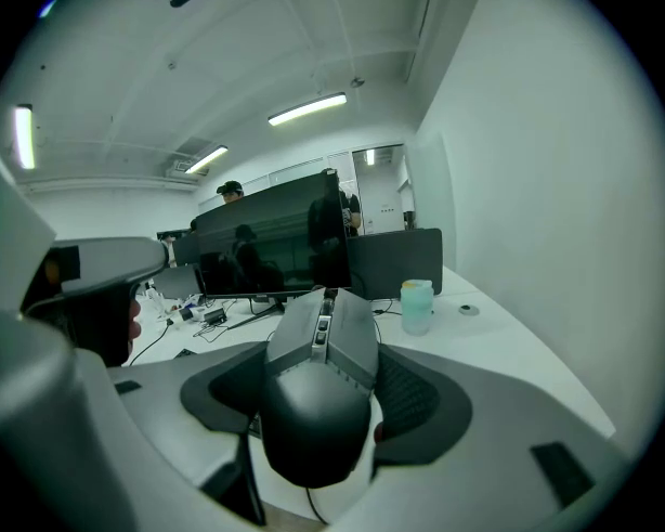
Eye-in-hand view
> Distance from camera: which is greater, the point at 343,114 or the point at 196,270?
The point at 343,114 sits farther back.
> What's the z-distance of the point at 261,185 from the camera?
Roughly 9 ft from the viewpoint.
> Depth of the point at 429,185 from the viewer?
Roughly 7 ft.
> Tell me the distance from the viewpoint to the point at 357,145.
Estimated at 8 ft.
> does the point at 264,241 sit closer to the lens than the point at 323,386 does
No
> What's the as-the-crow-flies distance from the point at 196,270 to the point at 357,145?
Roughly 9 ft in a straight line.
